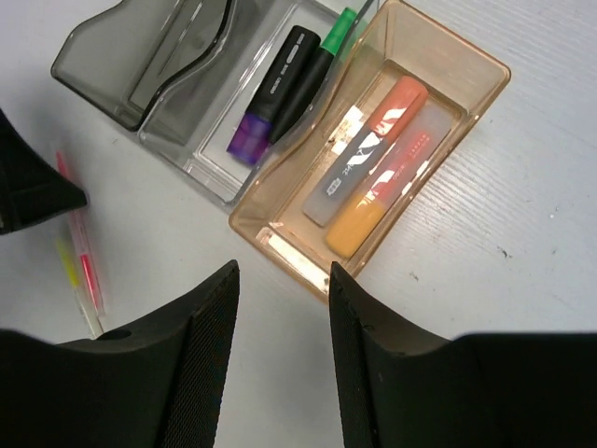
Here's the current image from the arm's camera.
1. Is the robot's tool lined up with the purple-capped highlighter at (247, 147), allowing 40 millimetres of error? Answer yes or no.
No.
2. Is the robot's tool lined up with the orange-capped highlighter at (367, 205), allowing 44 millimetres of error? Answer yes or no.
No.
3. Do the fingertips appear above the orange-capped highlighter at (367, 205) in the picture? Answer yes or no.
No.
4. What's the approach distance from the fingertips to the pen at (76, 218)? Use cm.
12.1 centimetres.
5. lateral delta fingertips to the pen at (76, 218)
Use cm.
18.6 centimetres to the left.
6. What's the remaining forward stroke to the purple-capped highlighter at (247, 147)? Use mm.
132 millimetres.
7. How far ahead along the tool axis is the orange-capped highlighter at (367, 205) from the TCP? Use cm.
8.7 centimetres.
